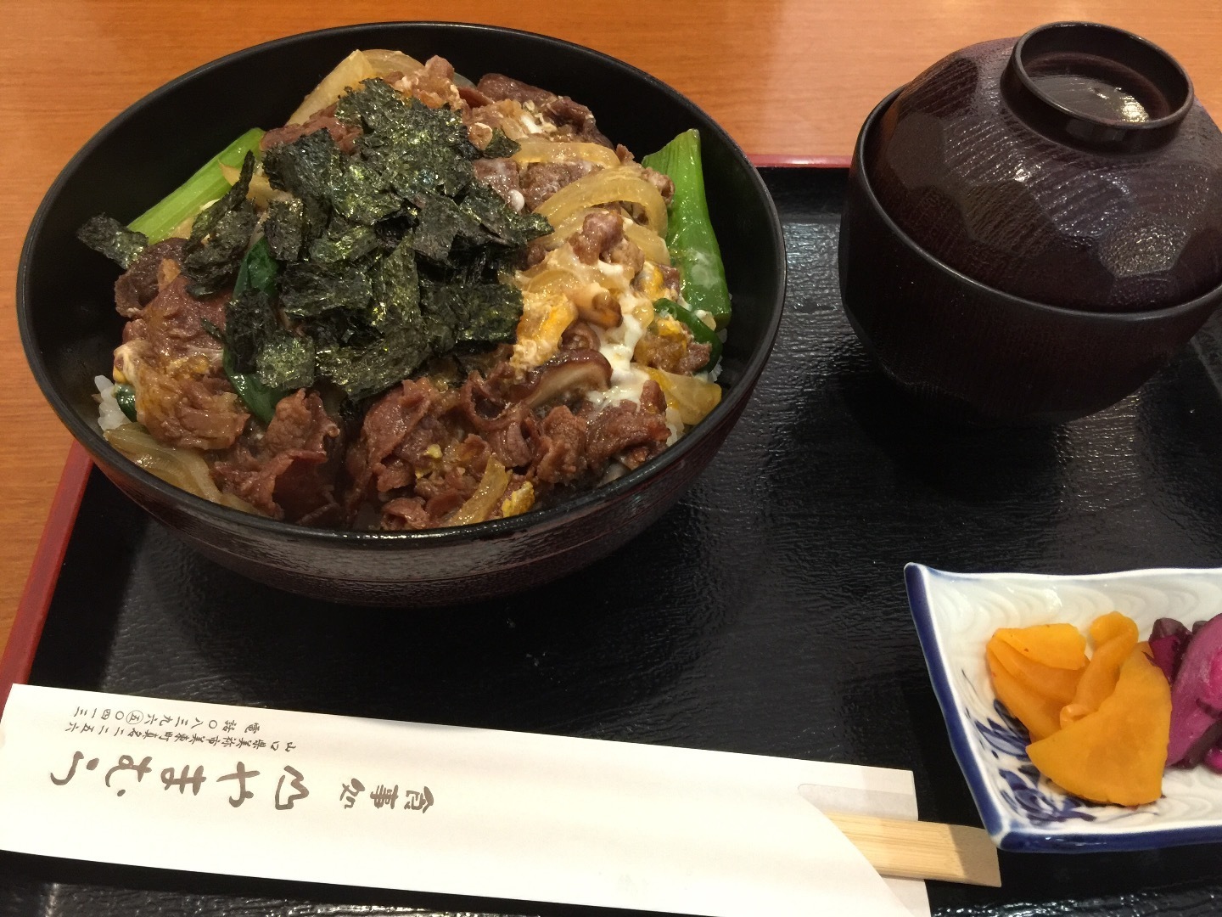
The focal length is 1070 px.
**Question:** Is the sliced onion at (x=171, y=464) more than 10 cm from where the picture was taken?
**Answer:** Yes.

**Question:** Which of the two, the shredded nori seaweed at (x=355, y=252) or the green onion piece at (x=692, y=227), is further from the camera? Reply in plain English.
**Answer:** In this photo, of the shredded nori seaweed at (x=355, y=252) and the green onion piece at (x=692, y=227), the more distant one is the green onion piece.

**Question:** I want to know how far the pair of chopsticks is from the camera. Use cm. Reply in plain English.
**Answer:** The camera is separated from the pair of chopsticks by 21.5 cm.

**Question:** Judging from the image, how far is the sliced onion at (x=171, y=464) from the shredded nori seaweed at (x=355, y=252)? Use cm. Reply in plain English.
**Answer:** Measured point to point, the sliced onion at (x=171, y=464) and the shredded nori seaweed at (x=355, y=252) are 6.0 cm apart.

